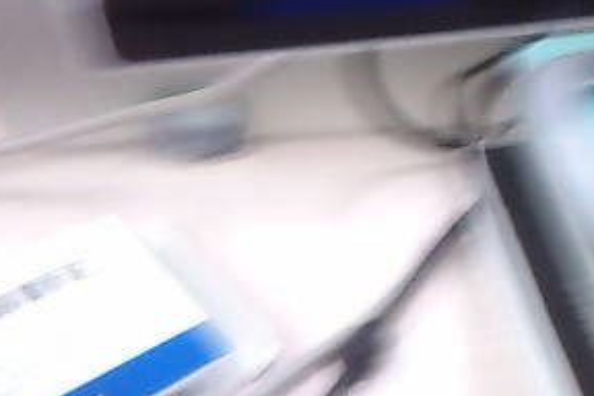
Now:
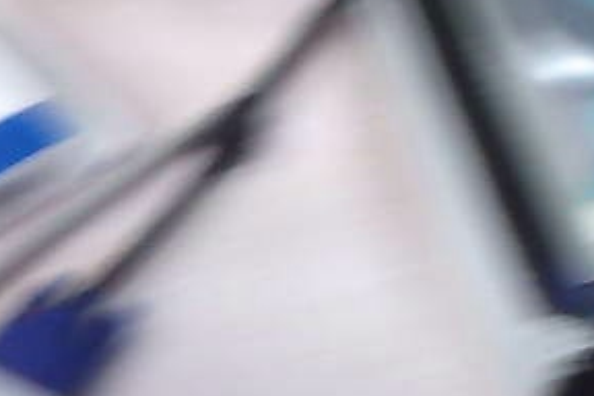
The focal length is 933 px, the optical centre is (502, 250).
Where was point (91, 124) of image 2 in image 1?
[239, 342]
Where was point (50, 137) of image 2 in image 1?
[208, 354]
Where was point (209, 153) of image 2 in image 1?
[337, 369]
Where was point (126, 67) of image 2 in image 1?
[267, 289]
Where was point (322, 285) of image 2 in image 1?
out of view
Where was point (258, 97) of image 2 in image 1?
[382, 319]
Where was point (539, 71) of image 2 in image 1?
out of view
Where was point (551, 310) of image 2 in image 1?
out of view
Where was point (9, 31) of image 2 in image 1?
[170, 257]
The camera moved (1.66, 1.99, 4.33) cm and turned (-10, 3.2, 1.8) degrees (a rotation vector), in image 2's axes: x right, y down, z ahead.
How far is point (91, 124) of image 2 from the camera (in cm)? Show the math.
In image 1: (239, 342)
Lens distortion: small
Corrected for the turn = (239, 342) rotated by (10, -3.2, -1.8) degrees = (183, 188)
Parallax in x = 183 - 91 = 92 px
Pixels from centre = 183 - 502 = -319 px
Depth = (focal length * move right - pixels from centre * move ahead) / parallax = (933 * 1.66 - (-319) * 4.33) / 92 = (1548.78 - (-1381.27)) / 92 = 2930.05 / 92 = 31.8 cm
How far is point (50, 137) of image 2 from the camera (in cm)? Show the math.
In image 1: (208, 354)
Lens distortion: small
Corrected for the turn = (208, 354) rotated by (10, -3.2, -1.8) degrees = (152, 201)
Parallax in x = 152 - 50 = 102 px
Pixels from centre = 152 - 502 = -350 px
Depth = (focal length * move right - pixels from centre * move ahead) / parallax = (933 * 1.66 - (-350) * 4.33) / 102 = (1548.78 - (-1515.5)) / 102 = 3064.28 / 102 = 30.0 cm
